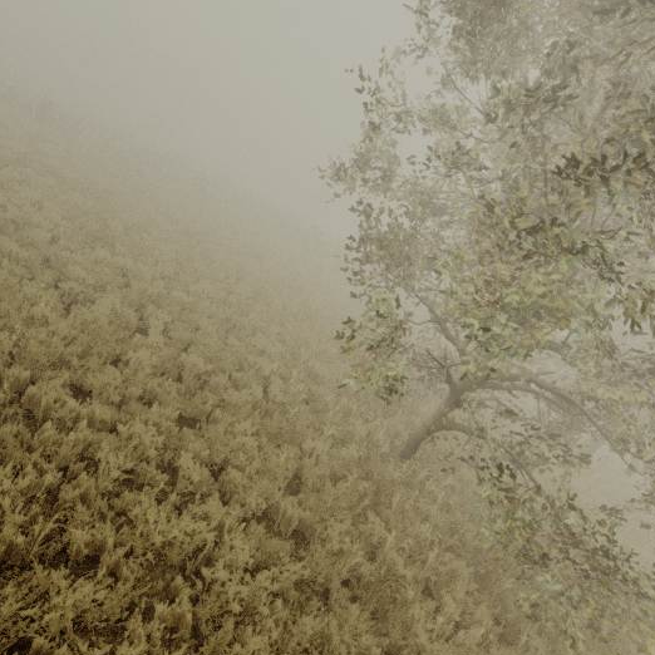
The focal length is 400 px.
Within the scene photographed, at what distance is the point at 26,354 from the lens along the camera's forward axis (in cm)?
586

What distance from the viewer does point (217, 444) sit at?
6314 mm

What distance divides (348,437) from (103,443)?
16.7ft

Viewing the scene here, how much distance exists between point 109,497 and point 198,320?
5772mm

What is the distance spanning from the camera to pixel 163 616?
4.21 meters

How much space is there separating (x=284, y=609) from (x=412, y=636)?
65.6 inches

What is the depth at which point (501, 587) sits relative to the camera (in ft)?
22.8

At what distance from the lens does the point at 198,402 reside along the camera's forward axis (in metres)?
7.12

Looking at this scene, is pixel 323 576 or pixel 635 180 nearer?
pixel 635 180

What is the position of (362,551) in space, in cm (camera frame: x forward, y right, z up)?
(614, 49, -325)

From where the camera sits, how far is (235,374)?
877cm

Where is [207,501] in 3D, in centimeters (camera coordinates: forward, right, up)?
(576, -168, -240)

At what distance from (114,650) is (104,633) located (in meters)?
0.18

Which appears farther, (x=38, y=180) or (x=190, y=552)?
(x=38, y=180)

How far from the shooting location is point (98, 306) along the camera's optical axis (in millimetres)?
7992

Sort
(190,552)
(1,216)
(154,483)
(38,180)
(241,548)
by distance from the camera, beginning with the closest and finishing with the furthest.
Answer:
(190,552), (241,548), (154,483), (1,216), (38,180)

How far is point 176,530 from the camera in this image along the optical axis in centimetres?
439

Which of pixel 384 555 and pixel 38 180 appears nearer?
pixel 384 555

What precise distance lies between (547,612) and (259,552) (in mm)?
4163

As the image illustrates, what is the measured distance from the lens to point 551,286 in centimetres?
383

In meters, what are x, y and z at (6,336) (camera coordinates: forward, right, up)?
(5.64, -4.56, -0.12)

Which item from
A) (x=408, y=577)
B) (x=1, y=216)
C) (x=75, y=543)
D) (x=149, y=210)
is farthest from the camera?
(x=149, y=210)

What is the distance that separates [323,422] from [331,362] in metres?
3.95
